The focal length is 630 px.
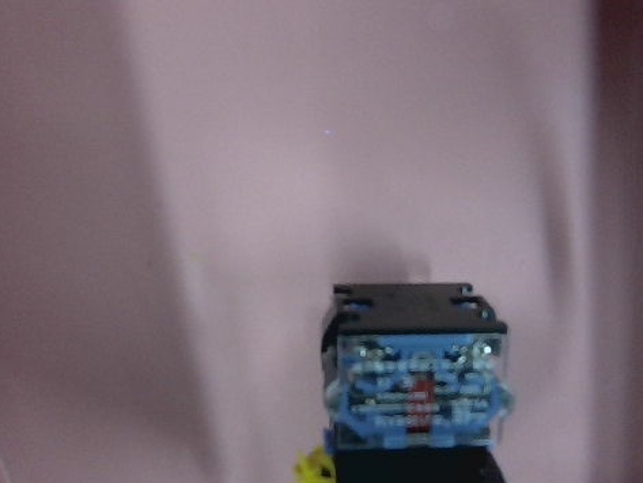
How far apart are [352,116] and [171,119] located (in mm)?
40

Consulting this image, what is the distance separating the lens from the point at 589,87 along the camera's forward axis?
14.0 cm

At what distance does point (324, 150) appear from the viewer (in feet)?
0.470

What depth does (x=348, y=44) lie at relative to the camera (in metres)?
0.137

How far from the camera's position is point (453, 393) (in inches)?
4.80

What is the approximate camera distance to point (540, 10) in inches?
5.33

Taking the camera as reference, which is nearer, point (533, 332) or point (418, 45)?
point (418, 45)

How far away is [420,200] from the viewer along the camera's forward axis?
0.147m

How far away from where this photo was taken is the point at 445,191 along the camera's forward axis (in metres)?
0.147

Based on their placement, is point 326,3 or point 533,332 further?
point 533,332

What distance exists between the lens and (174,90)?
0.455 ft

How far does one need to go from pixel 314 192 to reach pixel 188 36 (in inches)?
1.68

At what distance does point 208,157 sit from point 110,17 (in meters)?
0.034

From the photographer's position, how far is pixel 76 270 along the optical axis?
150 millimetres

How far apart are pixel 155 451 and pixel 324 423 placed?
44mm

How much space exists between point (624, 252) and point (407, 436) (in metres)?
0.074

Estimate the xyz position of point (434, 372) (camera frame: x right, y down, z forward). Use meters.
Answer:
(0.022, 0.025, 0.121)

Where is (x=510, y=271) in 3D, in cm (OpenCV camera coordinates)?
(4.6, 0.7, 15.3)

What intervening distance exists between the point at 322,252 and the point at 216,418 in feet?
0.172

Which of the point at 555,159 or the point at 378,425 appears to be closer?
the point at 378,425

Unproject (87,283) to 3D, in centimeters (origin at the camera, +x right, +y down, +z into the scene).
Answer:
(-5.5, 1.0, 15.1)
